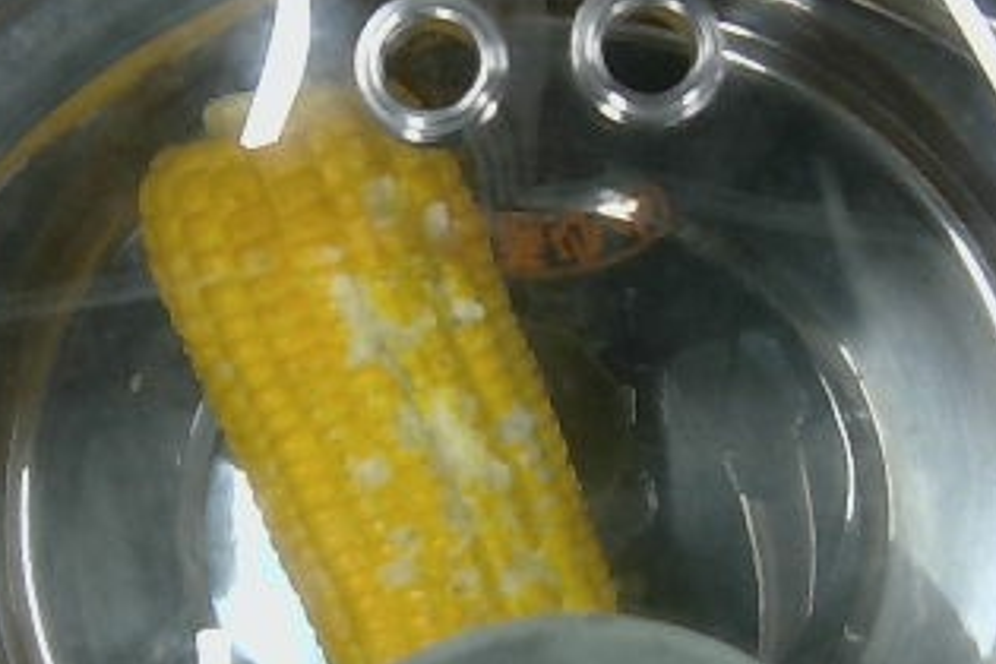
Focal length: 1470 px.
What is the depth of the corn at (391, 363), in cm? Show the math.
True size ≈ 4.9 cm
Edges: (221, 425), (516, 319)
Size in the image = √((516 - 221)² + (425 - 319)²) = 313 px
Depth = focal length · true size / size in the image = 1470 · 4.9 / 313 = 23.0 cm
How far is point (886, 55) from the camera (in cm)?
20.2
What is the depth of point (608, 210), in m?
0.257
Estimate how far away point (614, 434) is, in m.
0.280
